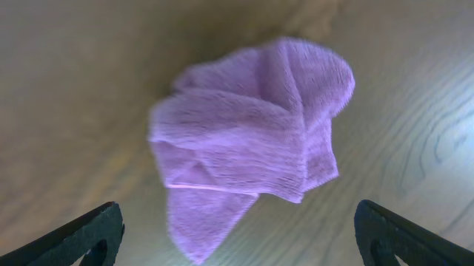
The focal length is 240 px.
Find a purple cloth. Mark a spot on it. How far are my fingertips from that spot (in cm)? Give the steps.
Where the fingertips would meet: at (234, 220), depth ≈ 9.5 cm
Purple cloth: at (239, 137), depth ≈ 19.0 cm
Ahead = object depth − fingertip depth = 19.0 − 9.5 = 9.5 cm
Right of the fingertips ≈ 0.4 cm
Down from the fingertips ≈ -3.1 cm
Distance = √(ahead² + right² + down²) = √(9.5² + 0.4² + (-3.1)²) = 10.0 cm
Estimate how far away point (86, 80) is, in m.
0.238
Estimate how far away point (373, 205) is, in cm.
8.5
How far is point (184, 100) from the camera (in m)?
0.184
